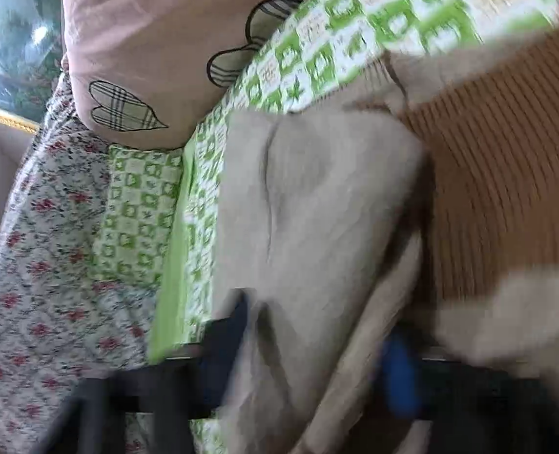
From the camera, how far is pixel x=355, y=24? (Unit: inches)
Around 7.7 in.

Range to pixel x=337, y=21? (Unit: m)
About 0.212 m from the camera.

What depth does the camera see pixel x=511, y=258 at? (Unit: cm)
The camera is 8.5 cm from pixel x=511, y=258.

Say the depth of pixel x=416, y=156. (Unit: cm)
It's 10.5 cm away.

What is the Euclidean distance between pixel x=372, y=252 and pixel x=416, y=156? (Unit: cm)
approx 4.1 cm

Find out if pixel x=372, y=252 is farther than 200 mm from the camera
No.

